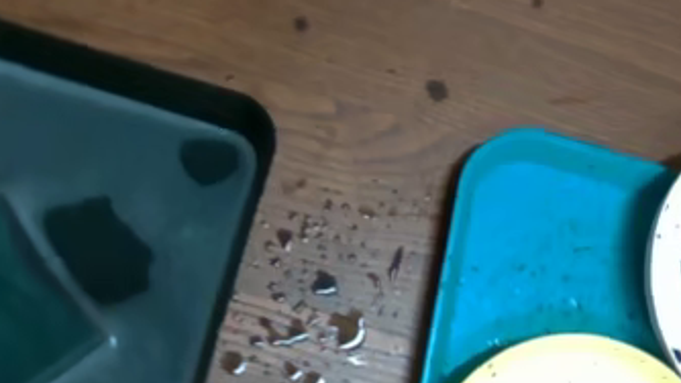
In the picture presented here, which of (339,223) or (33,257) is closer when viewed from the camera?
(33,257)

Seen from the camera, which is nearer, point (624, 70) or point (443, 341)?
point (443, 341)

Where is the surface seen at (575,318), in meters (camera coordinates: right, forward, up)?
(0.136, 0.377, -0.074)

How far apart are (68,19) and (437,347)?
274 millimetres

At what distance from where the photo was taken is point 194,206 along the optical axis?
354 mm

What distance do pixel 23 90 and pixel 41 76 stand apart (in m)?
0.012

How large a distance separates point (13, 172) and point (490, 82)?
0.277 meters

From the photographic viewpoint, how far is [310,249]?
0.365 m

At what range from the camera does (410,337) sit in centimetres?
36.1

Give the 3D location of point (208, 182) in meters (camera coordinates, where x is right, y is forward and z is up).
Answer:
(-0.071, 0.359, 0.004)

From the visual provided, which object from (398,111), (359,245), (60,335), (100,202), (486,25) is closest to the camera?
(60,335)

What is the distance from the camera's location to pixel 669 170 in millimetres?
404

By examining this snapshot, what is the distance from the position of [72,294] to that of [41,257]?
0.024m

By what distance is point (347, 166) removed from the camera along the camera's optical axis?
0.383m

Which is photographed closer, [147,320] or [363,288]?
[147,320]

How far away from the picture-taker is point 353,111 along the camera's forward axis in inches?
15.51

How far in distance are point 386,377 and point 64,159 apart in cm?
20.5

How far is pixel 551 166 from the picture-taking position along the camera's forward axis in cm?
40.3

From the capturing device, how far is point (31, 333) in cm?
32.1

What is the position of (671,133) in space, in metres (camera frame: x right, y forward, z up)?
(0.216, 0.431, 0.037)

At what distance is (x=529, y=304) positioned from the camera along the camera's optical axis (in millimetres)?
375

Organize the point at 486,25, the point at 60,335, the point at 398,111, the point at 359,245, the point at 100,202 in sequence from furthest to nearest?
the point at 486,25, the point at 398,111, the point at 359,245, the point at 100,202, the point at 60,335

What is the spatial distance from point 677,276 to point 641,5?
19.0 cm
